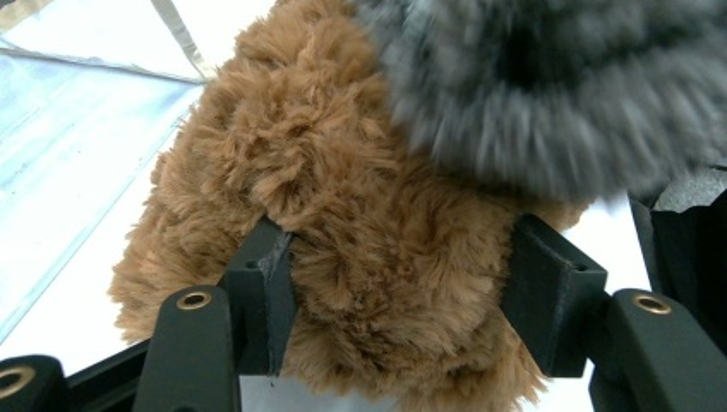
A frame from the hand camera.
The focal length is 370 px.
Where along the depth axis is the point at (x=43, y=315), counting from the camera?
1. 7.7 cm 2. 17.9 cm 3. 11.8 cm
2.
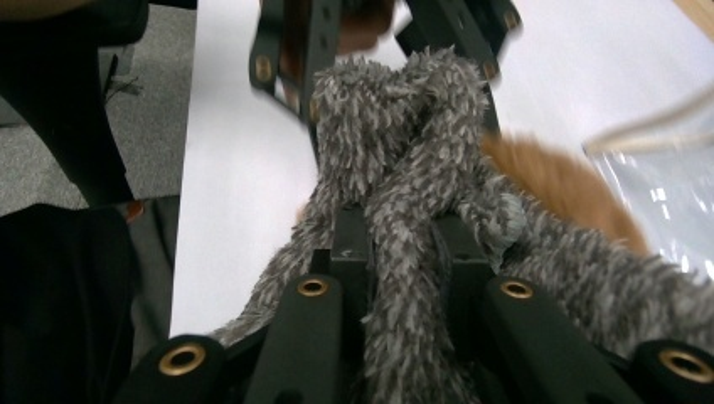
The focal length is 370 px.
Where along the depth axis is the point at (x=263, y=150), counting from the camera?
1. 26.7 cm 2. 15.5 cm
1.
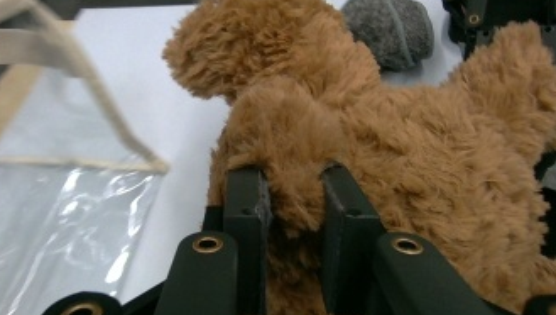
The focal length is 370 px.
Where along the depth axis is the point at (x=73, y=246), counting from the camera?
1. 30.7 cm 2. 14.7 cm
1.
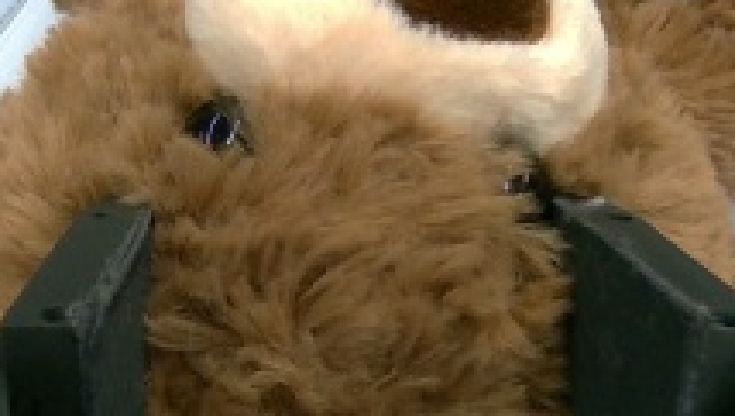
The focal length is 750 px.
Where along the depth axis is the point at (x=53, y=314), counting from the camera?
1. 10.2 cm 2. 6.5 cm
2.
